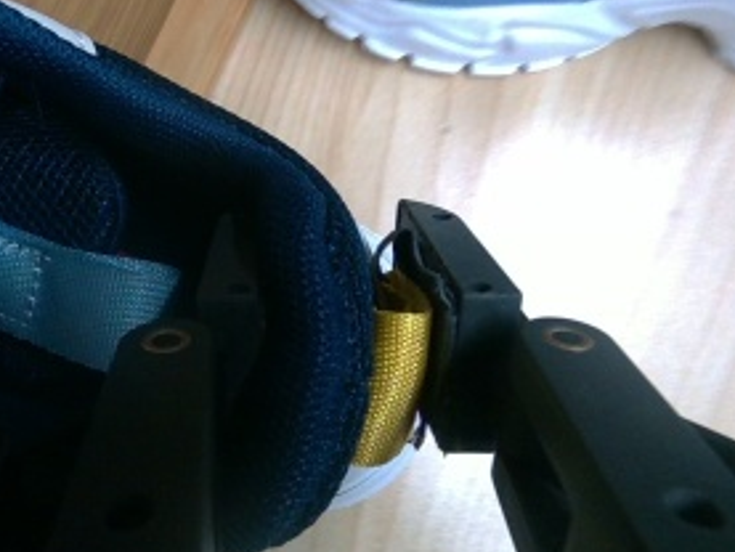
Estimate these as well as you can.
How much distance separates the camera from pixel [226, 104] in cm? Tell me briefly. Somewhere near 17.5 cm.
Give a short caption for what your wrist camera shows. Gripper at a navy shoe's heel
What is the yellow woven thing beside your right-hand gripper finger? It is a fabric pull tab on the heel of the shoe.
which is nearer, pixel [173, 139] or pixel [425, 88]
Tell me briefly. Closer: pixel [173, 139]
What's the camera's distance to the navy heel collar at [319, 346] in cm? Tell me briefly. Maybe 7.9 cm.
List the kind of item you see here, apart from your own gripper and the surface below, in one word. Shoes
